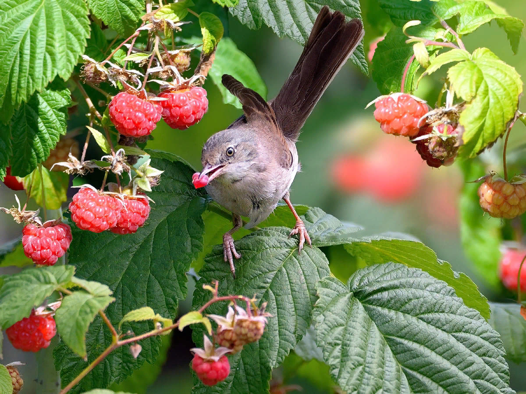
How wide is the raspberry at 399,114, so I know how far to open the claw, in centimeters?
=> Approximately 1.7 centimeters
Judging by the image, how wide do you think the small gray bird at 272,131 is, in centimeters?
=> Approximately 4.2 centimeters
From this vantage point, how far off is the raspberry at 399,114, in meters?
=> Approximately 0.278 meters
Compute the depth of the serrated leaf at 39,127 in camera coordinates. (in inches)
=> Approximately 10.6 inches
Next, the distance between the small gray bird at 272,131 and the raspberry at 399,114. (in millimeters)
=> Approximately 103 millimeters
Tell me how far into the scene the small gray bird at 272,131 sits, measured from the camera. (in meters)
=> Approximately 0.372 meters
